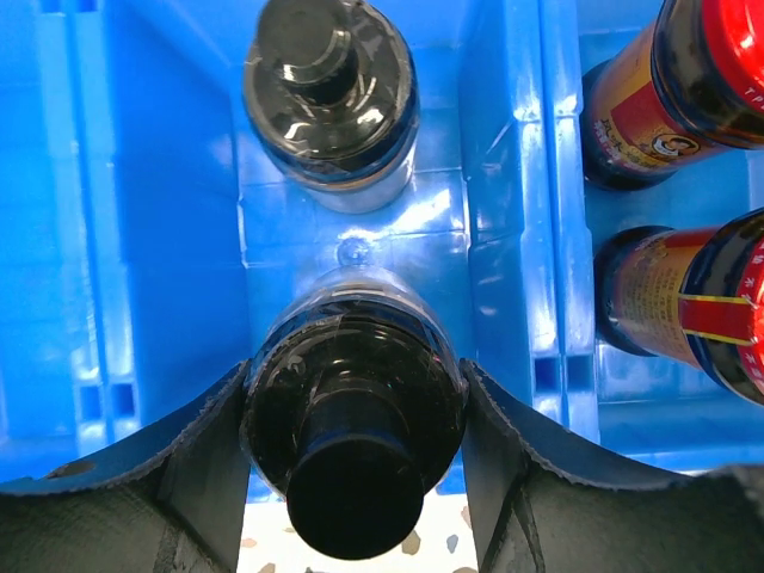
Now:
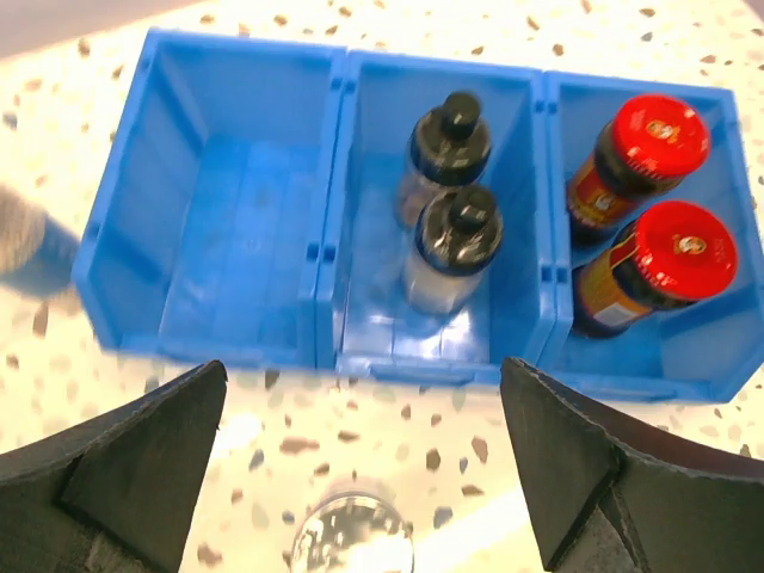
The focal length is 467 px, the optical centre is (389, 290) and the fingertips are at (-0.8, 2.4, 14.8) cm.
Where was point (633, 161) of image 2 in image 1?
[742, 75]
